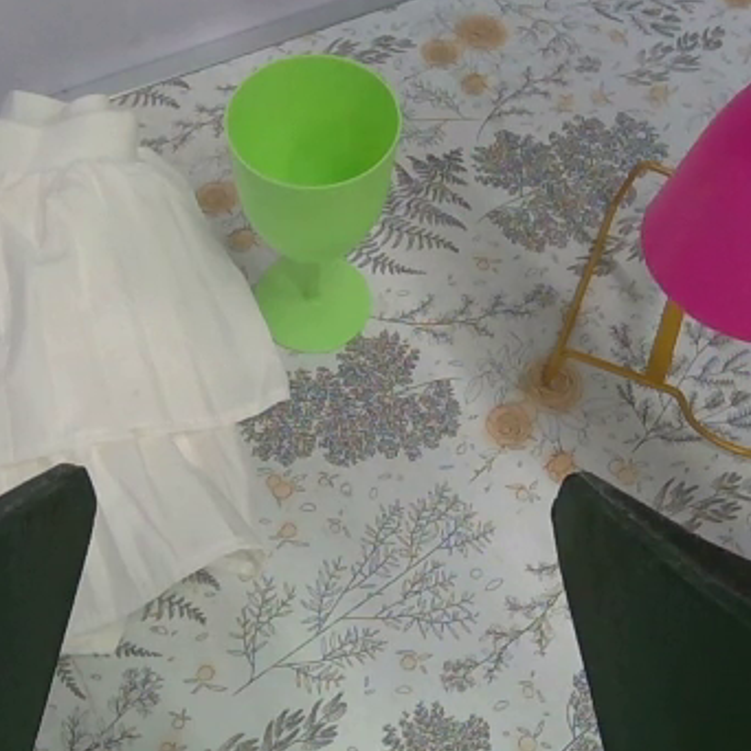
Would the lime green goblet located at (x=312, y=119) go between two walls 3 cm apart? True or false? false
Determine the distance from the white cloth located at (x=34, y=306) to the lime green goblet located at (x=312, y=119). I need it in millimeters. Roughly 184 mm.
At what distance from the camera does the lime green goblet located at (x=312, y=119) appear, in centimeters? The lime green goblet located at (x=312, y=119) sits about 44.4 cm away.
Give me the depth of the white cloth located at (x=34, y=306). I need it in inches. The camera is 18.6 in from the white cloth located at (x=34, y=306).
